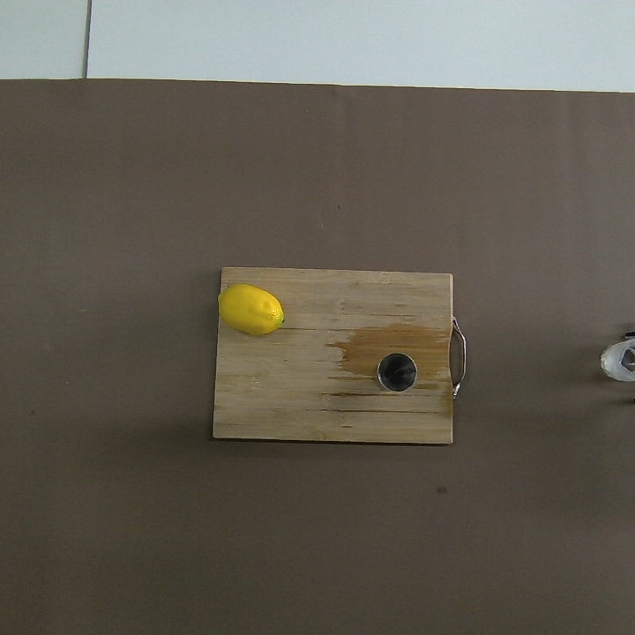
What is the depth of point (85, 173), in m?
0.902
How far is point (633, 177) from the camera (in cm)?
92.0
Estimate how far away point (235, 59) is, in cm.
93.5
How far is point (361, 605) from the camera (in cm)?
82.4
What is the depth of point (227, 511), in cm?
84.5
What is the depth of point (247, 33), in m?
0.943
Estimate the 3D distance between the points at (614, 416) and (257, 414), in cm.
50.7
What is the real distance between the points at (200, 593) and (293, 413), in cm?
27.3
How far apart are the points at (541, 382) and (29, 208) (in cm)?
79.3
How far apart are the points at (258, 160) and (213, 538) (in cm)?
55.2
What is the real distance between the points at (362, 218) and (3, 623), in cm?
74.6
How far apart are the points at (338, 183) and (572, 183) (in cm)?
35.5
